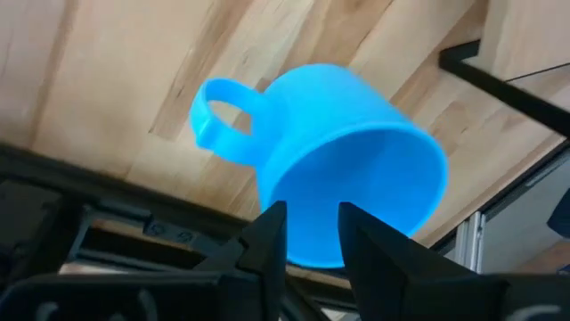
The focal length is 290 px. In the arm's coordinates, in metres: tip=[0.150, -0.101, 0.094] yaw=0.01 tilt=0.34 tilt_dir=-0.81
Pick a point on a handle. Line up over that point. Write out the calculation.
Handle: pixel (218, 120)
Going straight down, the gripper lands at: (266, 108)
Offset right in the image ≈ -0.031 m
Offset up in the image ≈ 0.028 m, ignoring height (the point only appears below the landing spot because of the viewpoint)
Image right, in the arm's axes = (cos(yaw), sin(yaw)) = (cos(0.01), sin(0.01)) = (1.000, 0.010)
Image up, in the arm's axes = (-sin(yaw), cos(yaw)) = (-0.010, 1.000)
Move = offset right * image right + offset up * image up = -0.031 * (1.000, 0.010) + 0.028 * (-0.010, 1.000) = (-0.031, 0.028) m
Goal = tip + move = (0.150, -0.101) + (-0.031, 0.028) = (0.119, -0.073) m
Length of the move = sqrt((-0.031)^2 + 0.028^2) = 0.042 m
Lined up before the move (within 0.02 m)? 0.042 >= 0.02, so no
